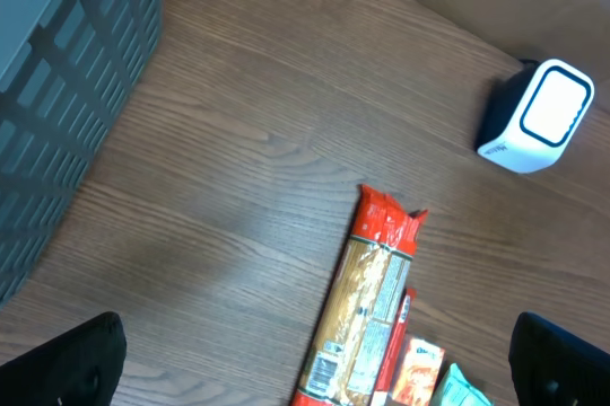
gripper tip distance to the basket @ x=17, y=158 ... 0.208 m
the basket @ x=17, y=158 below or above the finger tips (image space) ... above
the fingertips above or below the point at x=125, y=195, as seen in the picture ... below
